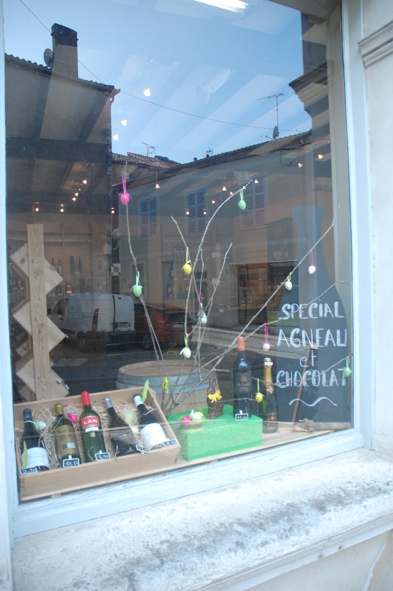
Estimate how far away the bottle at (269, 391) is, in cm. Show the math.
Opposite edges: (266, 357), (269, 433)
Actual size ≈ 33.3 cm
Apparent size = √((269 - 266)² + (433 - 357)²) = 76 px
Focal length ≈ 440 px
Depth = focal length × actual size / apparent size = 440 × 33.3 / 76 = 192.8 cm
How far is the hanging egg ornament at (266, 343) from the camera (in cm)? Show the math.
Opposite edges: (266, 323), (264, 351)
Actual size ≈ 12.1 cm
Apparent size = √((266 - 264)² + (351 - 323)²) = 28 px
Depth = focal length × actual size / apparent size = 440 × 12.1 / 28 = 190.1 cm
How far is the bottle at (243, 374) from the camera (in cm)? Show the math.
Opposite edges: (242, 336), (242, 420)
Actual size ≈ 34.0 cm
Apparent size = 420 - 336 = 84 px
Depth = focal length × actual size / apparent size = 440 × 34.0 / 84 = 178.1 cm
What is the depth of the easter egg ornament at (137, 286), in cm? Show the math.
Opposite edges: (137, 271), (137, 297)
Actual size ≈ 9.8 cm
Apparent size = 297 - 271 = 26 px
Depth = focal length × actual size / apparent size = 440 × 9.8 / 26 = 165.8 cm
